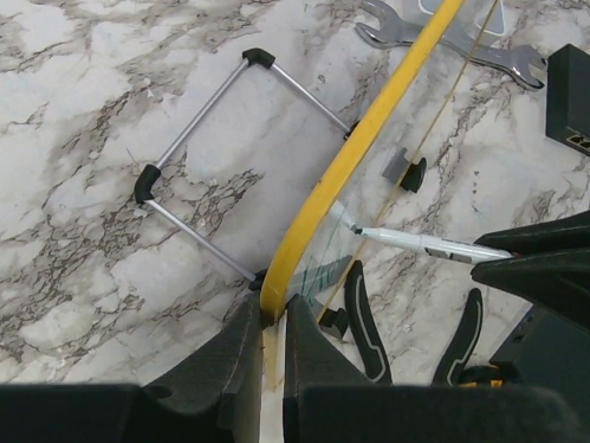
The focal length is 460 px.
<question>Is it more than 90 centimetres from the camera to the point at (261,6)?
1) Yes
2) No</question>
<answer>2</answer>
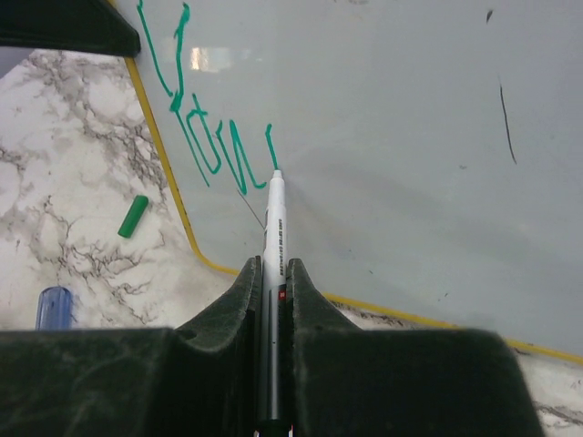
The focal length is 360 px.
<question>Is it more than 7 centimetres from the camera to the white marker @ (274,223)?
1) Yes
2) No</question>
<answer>1</answer>
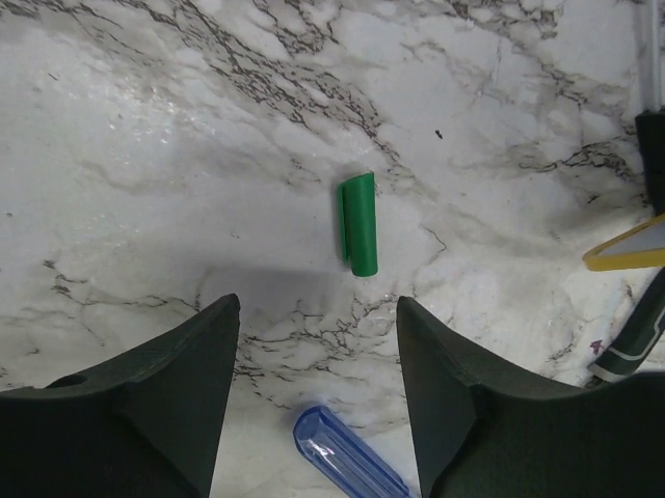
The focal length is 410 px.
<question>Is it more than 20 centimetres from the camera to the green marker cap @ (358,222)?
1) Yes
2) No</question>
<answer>2</answer>
